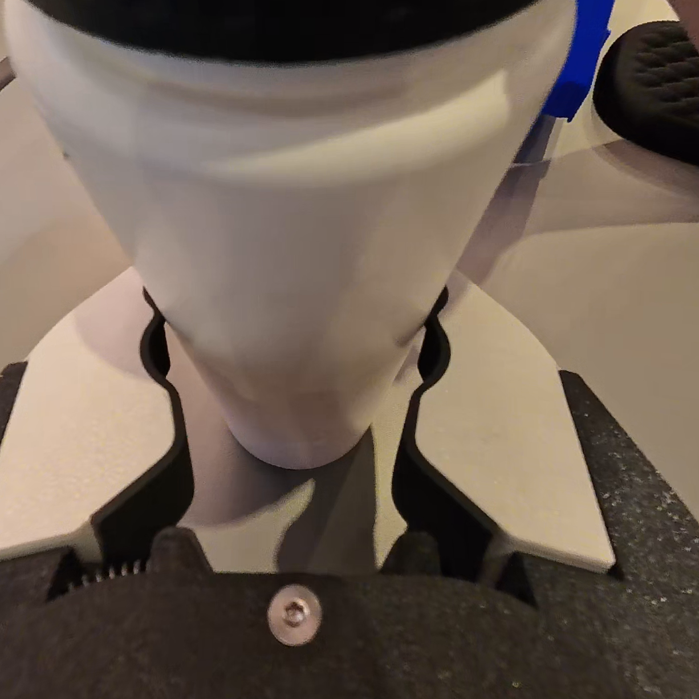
Camera-to-spot at (577, 646) range?
A: 0.055 meters
B: 0.026 meters
C: 0.038 meters
Answer: A: 0.055 meters
Guess how far the spot at (191, 449) is from the lens.
A: 0.328 meters
B: 0.130 meters
C: 0.206 meters
D: 0.082 meters
Answer: C: 0.206 meters
Camera-to-spot at (223, 463) range?
A: 0.445 meters
B: 0.206 meters
C: 0.964 meters
Answer: B: 0.206 meters
Which of the spot at (694, 142) or the spot at (674, 441) is the shorter distance from the camera?
A: the spot at (674, 441)
B: the spot at (694, 142)
Answer: A: the spot at (674, 441)
How far does the camera sit from the spot at (602, 192)?
A: 0.163 meters
B: 0.284 meters
Answer: B: 0.284 meters
Estimate depth: the spot at (524, 294).
A: 0.158 meters
B: 0.404 meters
C: 0.647 meters
D: 0.253 meters
Answer: D: 0.253 meters
Please determine how far apart the spot at (674, 441) and the spot at (602, 192) are.
A: 0.213 meters
B: 0.145 meters
Answer: B: 0.145 meters
need distance the spot at (694, 142) to the spot at (191, 449)
A: 0.338 meters
B: 0.157 meters
C: 0.726 meters
Answer: A: 0.338 meters
